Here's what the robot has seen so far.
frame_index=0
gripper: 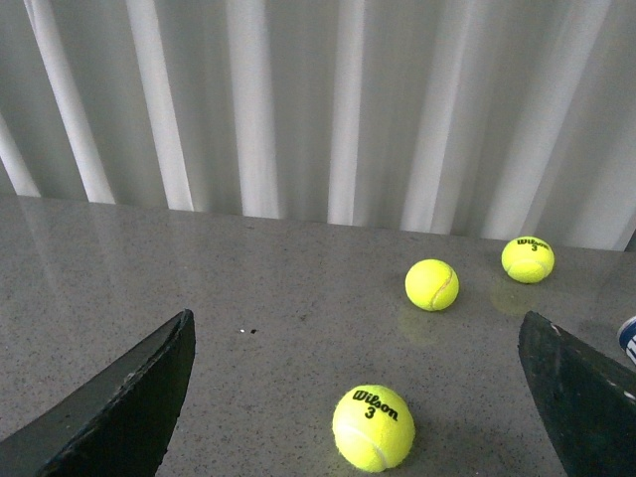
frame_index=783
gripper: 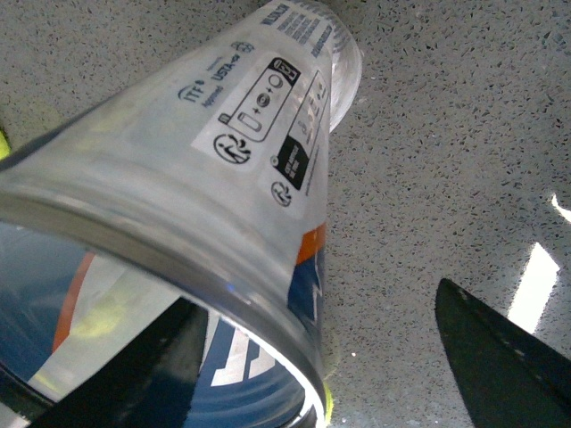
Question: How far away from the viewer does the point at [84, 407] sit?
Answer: 2.2 inches

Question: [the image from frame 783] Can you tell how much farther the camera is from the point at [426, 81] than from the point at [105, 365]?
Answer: 5.7 inches

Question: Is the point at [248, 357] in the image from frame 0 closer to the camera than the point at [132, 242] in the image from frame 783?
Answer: no

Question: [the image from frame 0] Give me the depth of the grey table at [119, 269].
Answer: 22.7 inches

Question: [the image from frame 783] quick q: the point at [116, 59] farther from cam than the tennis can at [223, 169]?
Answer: yes

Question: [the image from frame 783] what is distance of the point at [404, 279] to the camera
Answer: 11.0 inches

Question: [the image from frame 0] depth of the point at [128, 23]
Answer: 22.8 inches

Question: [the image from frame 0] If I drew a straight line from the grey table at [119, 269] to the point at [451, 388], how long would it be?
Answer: 18.7 inches

